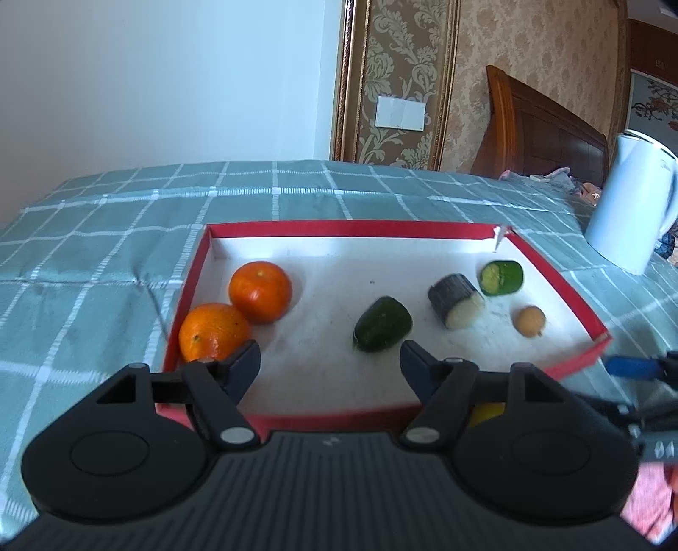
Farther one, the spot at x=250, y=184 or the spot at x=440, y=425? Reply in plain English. The spot at x=250, y=184.
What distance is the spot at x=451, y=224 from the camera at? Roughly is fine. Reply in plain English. 312 mm from the camera.
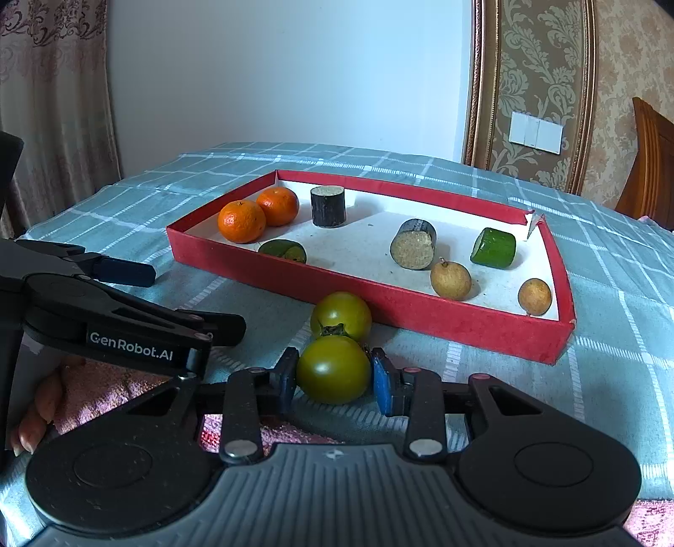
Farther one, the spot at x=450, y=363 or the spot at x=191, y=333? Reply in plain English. The spot at x=450, y=363.
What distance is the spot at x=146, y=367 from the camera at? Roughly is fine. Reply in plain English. 107 mm from the camera.
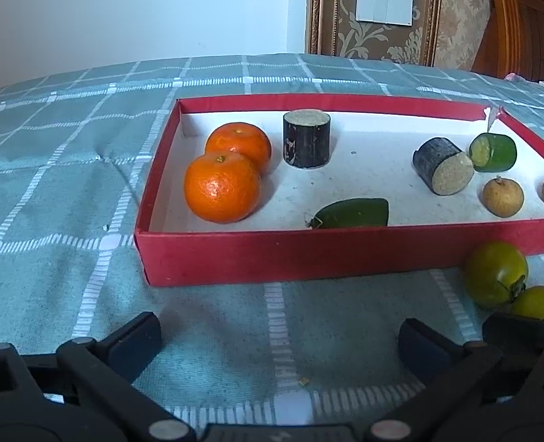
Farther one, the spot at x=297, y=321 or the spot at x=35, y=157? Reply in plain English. The spot at x=35, y=157.
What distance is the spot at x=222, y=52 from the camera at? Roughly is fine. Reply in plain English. 822 mm from the camera.
